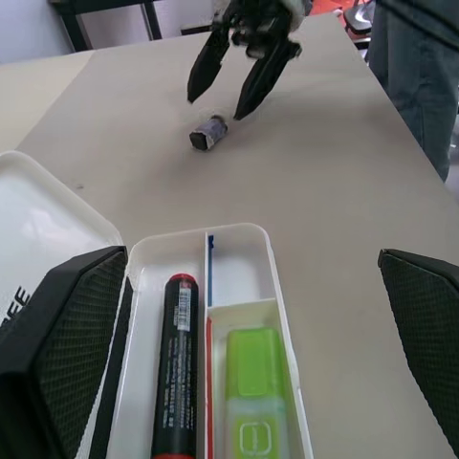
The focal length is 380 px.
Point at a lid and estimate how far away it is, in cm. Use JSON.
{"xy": [253, 375], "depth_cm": 16.9}
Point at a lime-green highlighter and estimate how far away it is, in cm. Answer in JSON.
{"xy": [255, 410], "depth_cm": 15.8}
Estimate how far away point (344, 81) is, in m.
0.424
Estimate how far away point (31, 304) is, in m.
0.067
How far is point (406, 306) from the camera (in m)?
0.090
